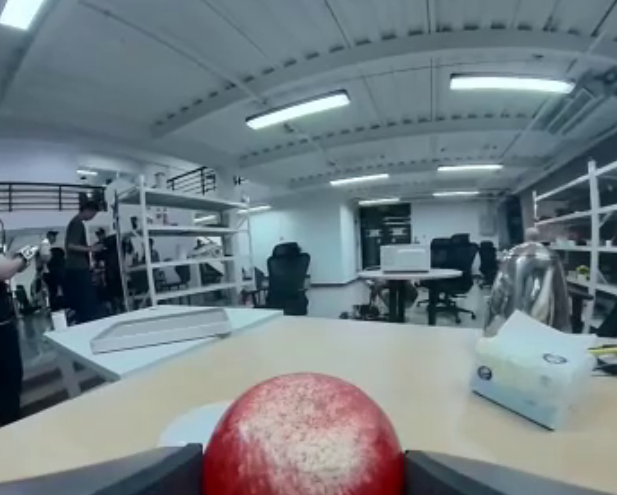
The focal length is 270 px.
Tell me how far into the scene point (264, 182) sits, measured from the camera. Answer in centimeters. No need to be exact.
560 cm
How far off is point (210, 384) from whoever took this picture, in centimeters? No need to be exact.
39 cm
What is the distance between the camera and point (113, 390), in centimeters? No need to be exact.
36 cm
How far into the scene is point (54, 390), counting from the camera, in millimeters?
1518 mm
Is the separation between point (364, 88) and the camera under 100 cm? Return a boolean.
false
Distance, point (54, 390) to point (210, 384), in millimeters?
2403 mm
